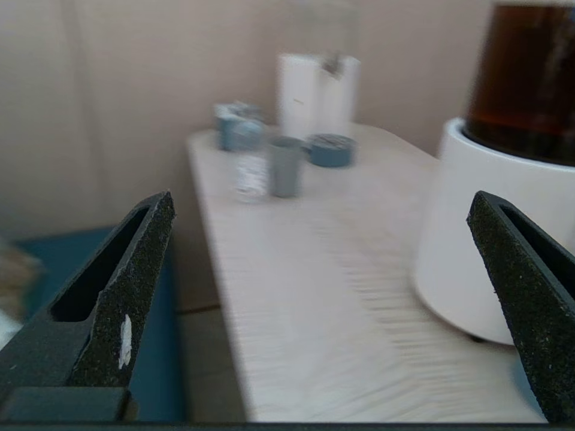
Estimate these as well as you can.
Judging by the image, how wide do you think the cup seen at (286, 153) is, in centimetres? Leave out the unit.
6.1
